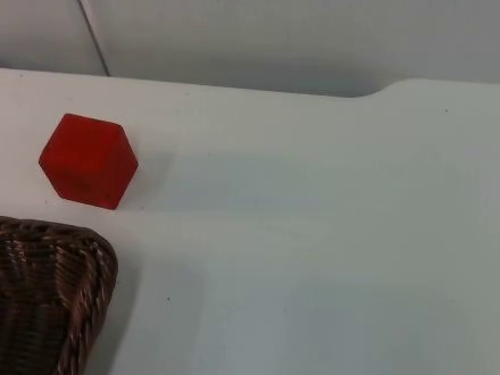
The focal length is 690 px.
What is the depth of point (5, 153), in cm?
58.9
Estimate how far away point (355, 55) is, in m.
0.614
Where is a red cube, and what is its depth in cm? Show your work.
Position in the image: (88, 161)
Edge pixels: (44, 150), (134, 171)
Apparent size = √((134 - 44)² + (171 - 150)²) = 92 px
Real size ≈ 6.9 cm
Depth = focal length × real size / apparent size = 690 × 6.9 / 92 = 51.8 cm
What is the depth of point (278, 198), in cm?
56.3
